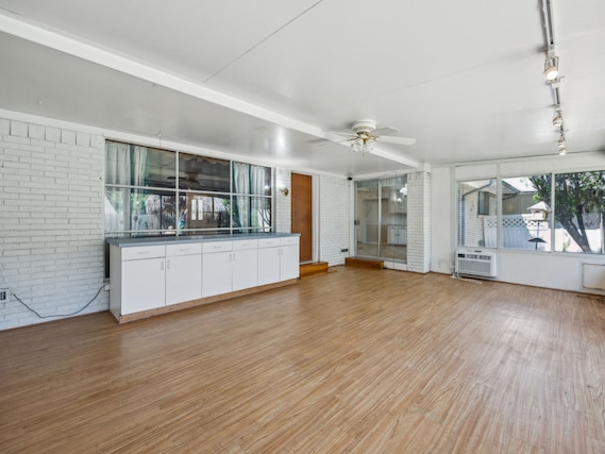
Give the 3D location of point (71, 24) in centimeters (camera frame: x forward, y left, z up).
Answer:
(209, 165, 144)

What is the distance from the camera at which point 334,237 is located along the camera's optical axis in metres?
8.18

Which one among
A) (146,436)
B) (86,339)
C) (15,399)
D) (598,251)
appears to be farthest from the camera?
(598,251)

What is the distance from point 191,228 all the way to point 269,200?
1.91 metres

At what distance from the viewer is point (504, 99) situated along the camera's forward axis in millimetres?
3115

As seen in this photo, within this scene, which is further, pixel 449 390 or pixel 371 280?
pixel 371 280

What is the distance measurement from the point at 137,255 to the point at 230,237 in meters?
1.46

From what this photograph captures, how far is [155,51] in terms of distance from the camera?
2401 millimetres

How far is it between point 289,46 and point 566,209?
20.3ft

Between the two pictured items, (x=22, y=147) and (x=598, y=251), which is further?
(x=598, y=251)

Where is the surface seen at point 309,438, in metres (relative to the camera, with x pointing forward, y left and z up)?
(1.79, -0.05, -1.32)

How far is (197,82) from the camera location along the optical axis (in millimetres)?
2929

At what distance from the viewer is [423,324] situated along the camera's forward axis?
367 cm

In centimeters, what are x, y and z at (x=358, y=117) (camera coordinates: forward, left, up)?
(375, -74, 144)

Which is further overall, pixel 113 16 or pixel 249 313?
pixel 249 313

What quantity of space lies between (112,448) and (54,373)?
4.42 ft

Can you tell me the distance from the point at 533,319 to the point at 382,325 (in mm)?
2184

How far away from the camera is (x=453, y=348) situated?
302 centimetres

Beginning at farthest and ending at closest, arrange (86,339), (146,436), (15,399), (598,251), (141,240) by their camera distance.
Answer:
(598,251) > (141,240) > (86,339) > (15,399) > (146,436)

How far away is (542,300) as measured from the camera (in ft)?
15.7

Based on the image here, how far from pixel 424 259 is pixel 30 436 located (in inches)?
276

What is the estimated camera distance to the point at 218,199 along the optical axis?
5.67m

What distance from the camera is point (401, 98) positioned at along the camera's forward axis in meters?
3.16
